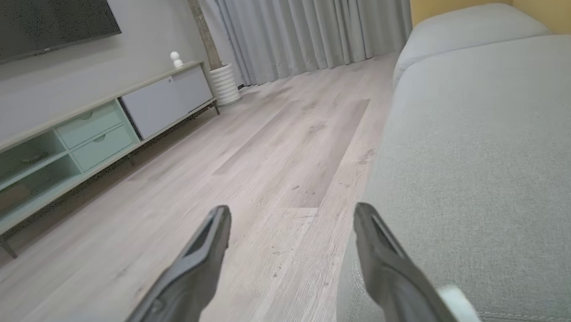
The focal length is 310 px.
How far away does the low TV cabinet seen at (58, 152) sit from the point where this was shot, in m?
Roughly 1.74 meters.
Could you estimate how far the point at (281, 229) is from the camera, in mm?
1055 millimeters from the camera.
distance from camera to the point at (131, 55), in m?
The point at (131, 55) sits about 2.54 meters away.
